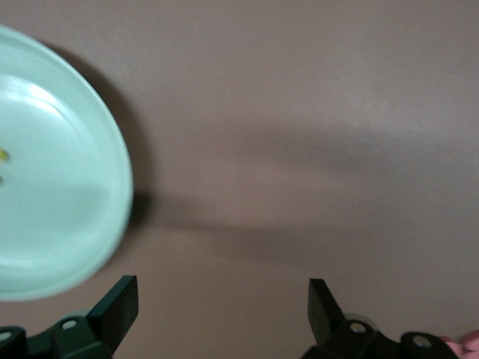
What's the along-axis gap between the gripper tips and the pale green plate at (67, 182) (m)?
0.068 m forward.
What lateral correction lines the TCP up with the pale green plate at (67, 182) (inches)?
Approximately 5.0 in left.
